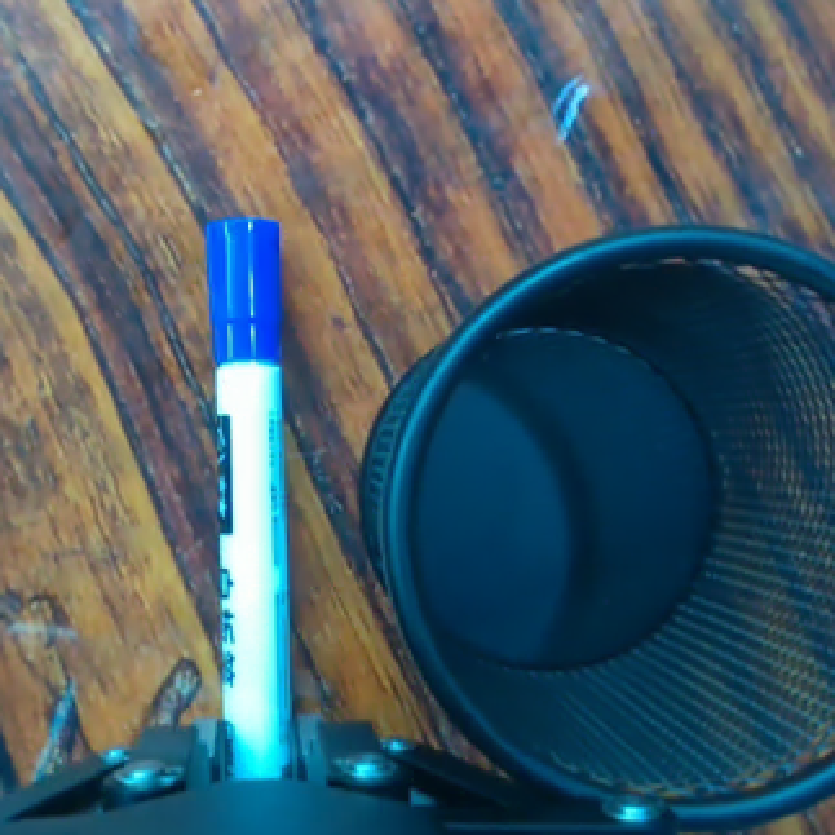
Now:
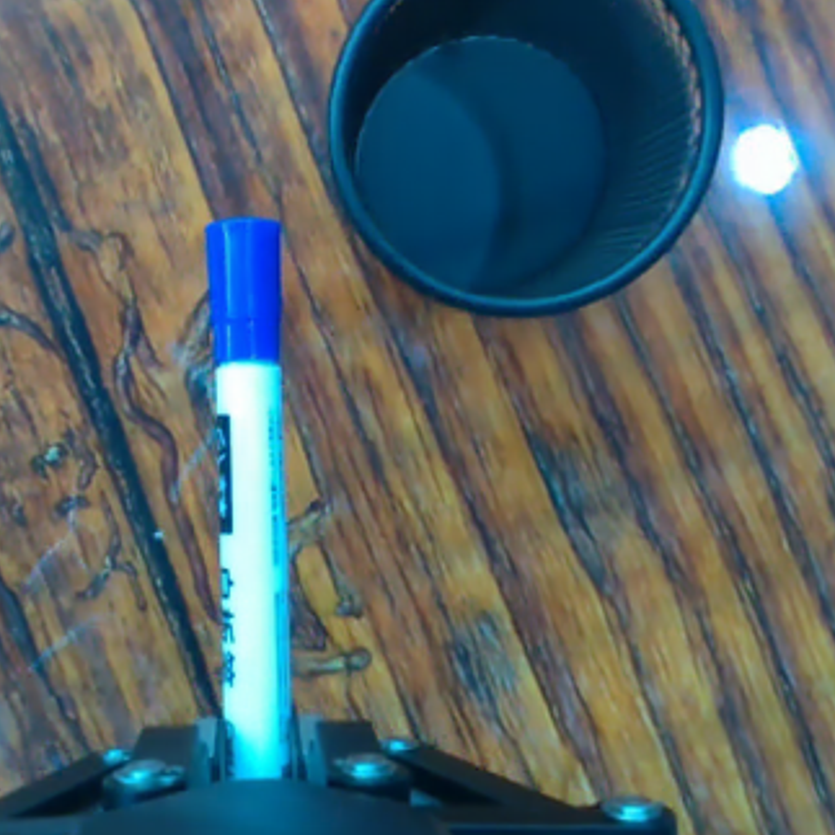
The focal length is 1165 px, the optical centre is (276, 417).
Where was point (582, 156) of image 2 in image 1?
[680, 485]
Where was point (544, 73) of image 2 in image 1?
[622, 377]
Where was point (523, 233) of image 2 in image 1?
[606, 589]
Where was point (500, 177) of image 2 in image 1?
[570, 513]
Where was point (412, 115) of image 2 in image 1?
[448, 432]
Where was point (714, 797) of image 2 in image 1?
out of view
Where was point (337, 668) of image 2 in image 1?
out of view
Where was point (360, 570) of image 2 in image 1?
out of view
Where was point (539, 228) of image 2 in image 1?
[627, 582]
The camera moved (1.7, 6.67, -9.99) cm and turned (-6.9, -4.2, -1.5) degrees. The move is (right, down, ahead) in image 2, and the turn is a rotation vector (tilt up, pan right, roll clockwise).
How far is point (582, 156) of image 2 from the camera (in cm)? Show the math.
Match in image 1: (680, 485)
Lens distortion: small
Corrected for the turn = (680, 485) rotated by (6.9, 4.2, 1.5) degrees = (778, 356)
Shift in y = 356 - 156 = 200 px
Pixels from centre = 356 - 417 = -61 px
Depth = (focal length * move down - pixels from centre * move ahead) / shift = (1165 * 6.67 - (-61) * (-9.99)) / 200 = (7770.55 - 609.39) / 200 = 7161.16 / 200 = 35.8 cm
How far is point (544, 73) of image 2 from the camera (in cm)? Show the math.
Match in image 1: (622, 377)
Lens distortion: small
Corrected for the turn = (622, 377) rotated by (6.9, 4.2, 1.5) degrees = (725, 243)
Shift in x = 725 - 544 = 181 px
Pixels from centre = 725 - 276 = 449 px
Depth = (focal length * move right - pixels from centre * move ahead) / shift = (1165 * 1.7 - 449 * (-9.99)) / 181 = (1980.5 - (-4485.51)) / 181 = 6466.01 / 181 = 35.7 cm
